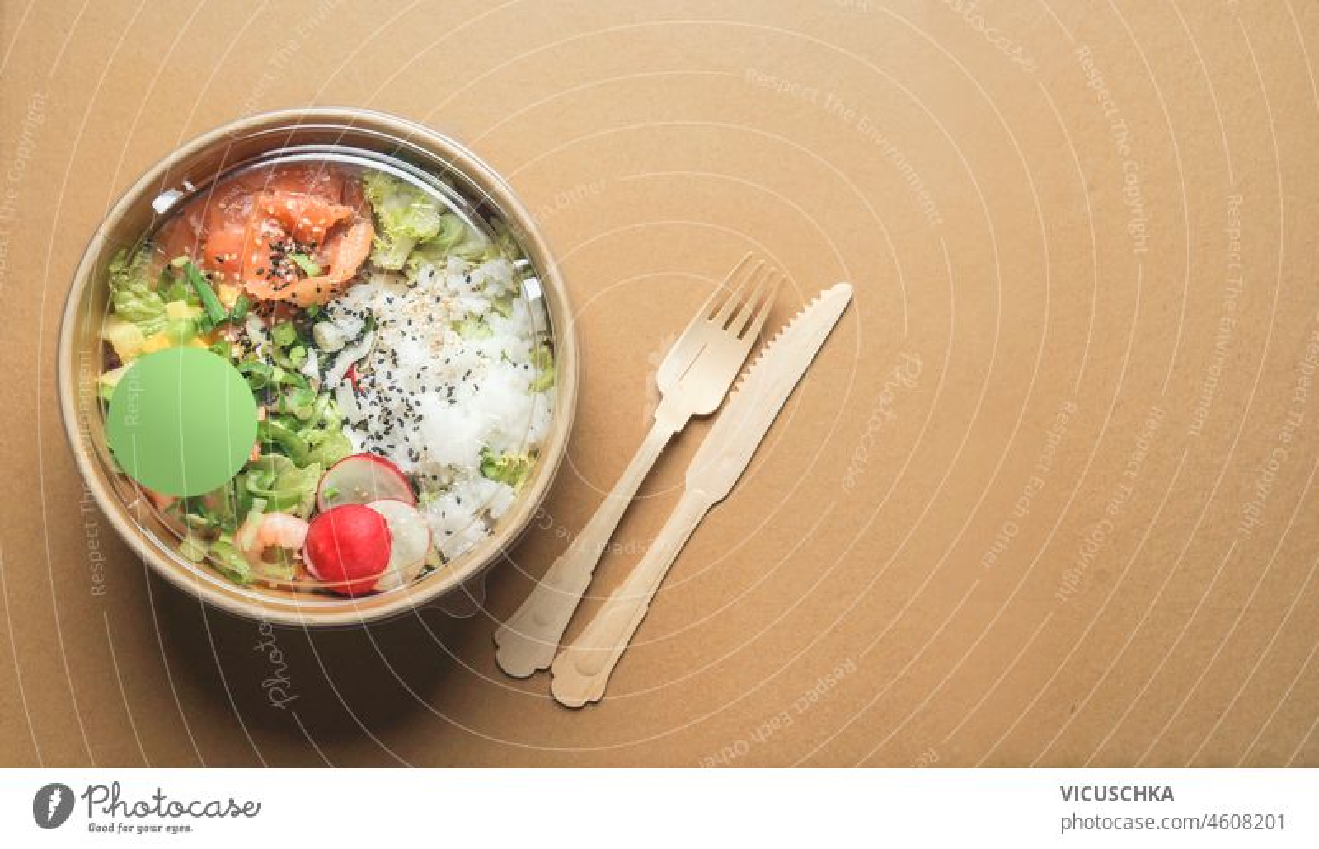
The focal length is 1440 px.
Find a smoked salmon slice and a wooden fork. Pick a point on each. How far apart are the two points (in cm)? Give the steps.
Smoked salmon slice: pixel (279, 233), depth ≈ 44.8 cm
Wooden fork: pixel (680, 403), depth ≈ 48.1 cm
Gap across the image ≈ 13.5 cm
Depth gap = 48.1 − 44.8 = 3.3 cm
Straight-line distance = √(gap across the image² + depth gap²) = √(13.5² + 3.3²) = 13.9 cm
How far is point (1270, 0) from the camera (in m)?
0.508
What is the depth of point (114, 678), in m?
0.478
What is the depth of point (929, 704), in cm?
49.4
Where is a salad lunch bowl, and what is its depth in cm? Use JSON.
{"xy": [325, 366], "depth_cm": 45.1}
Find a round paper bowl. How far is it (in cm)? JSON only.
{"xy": [201, 173], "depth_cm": 44.3}
